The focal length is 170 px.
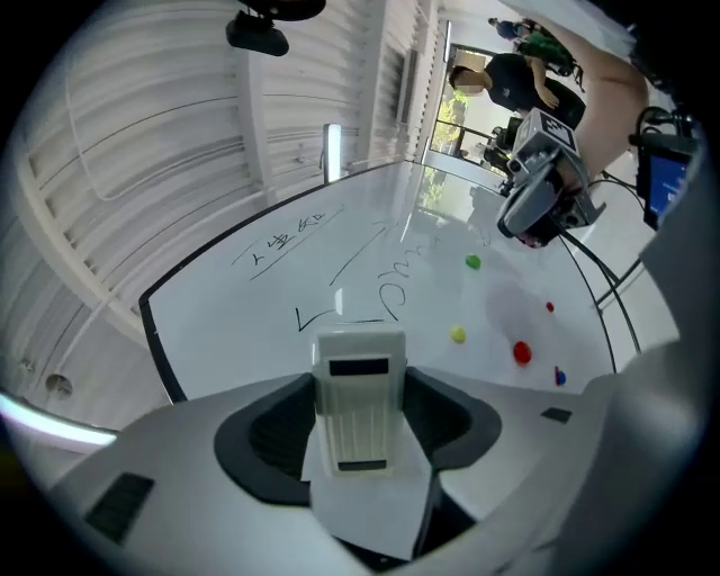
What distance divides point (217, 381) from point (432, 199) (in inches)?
23.54

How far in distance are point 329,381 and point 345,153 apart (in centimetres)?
265.7

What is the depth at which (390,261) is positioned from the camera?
0.259 metres

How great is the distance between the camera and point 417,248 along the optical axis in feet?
0.942

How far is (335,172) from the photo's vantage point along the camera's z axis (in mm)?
1497

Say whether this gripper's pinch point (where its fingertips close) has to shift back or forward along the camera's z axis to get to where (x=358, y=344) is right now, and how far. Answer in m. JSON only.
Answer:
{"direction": "back", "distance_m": 0.022}

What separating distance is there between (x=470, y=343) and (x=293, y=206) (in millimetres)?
431

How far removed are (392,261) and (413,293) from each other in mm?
65

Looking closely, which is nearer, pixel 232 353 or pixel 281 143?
pixel 232 353

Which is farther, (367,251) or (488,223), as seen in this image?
(488,223)

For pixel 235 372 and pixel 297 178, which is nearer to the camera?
pixel 235 372

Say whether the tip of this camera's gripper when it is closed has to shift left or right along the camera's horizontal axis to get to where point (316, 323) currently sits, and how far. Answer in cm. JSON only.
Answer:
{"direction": "left", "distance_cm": 5.4}

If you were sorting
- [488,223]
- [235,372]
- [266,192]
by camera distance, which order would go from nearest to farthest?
1. [235,372]
2. [488,223]
3. [266,192]

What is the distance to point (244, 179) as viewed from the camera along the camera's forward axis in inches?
44.06

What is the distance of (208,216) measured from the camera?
87.1 cm

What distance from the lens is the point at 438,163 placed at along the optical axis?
4.178 meters

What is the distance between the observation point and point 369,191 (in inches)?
17.44

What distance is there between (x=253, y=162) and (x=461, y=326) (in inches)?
63.66

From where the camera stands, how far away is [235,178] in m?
1.047

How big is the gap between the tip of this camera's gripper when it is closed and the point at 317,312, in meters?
0.103

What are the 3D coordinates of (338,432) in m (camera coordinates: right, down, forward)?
(-0.011, 0.086, 0.080)

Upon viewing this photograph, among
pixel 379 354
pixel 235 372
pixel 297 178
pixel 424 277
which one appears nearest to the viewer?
pixel 379 354

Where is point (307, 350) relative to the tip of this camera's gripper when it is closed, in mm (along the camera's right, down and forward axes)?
(-59, 14, 54)

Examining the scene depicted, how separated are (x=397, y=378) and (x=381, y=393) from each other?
0.039ft

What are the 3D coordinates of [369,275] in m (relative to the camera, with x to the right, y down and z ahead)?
(0.016, -0.014, 0.237)

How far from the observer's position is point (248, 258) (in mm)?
247

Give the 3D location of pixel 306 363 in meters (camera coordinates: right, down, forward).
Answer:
(-0.051, 0.078, 0.155)
